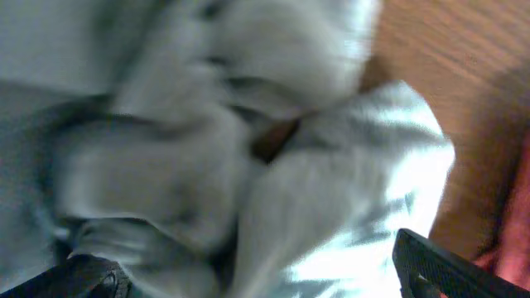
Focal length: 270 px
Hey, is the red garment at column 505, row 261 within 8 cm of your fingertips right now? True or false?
False
